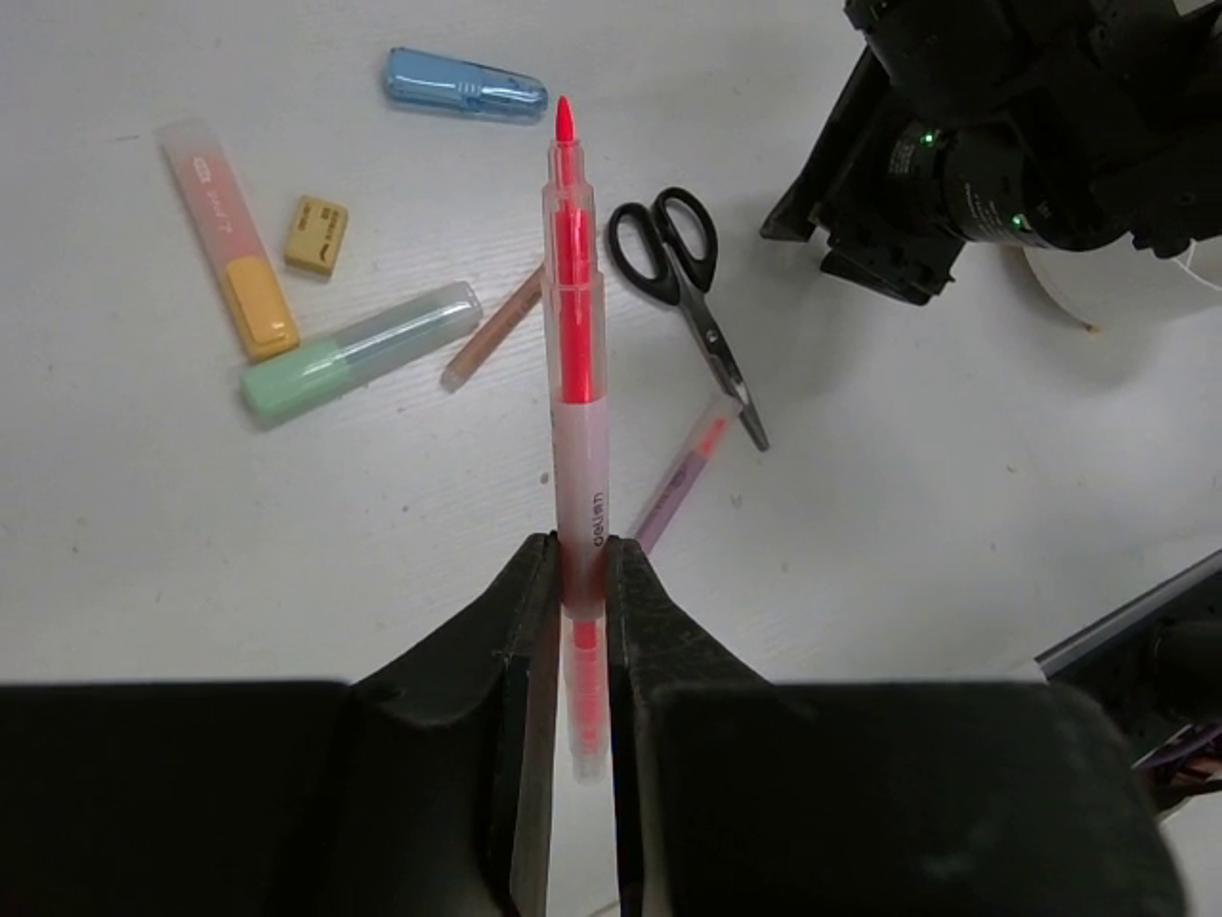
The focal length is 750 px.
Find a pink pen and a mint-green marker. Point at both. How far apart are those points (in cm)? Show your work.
Pink pen: at (722, 409), depth ≈ 41.8 cm
Mint-green marker: at (298, 381), depth ≈ 33.8 cm
Gap in the image plane ≈ 20.3 cm
Depth gap = 41.8 - 33.8 = 8.0 cm
Straight-line distance = √(gap in the image plane² + depth gap²) = √(20.3² + 8.0²) = 21.8 cm
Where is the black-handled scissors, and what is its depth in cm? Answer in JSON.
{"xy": [680, 281], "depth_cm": 41.9}
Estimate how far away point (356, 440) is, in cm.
35.7
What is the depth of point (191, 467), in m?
0.333
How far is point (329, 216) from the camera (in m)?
0.358
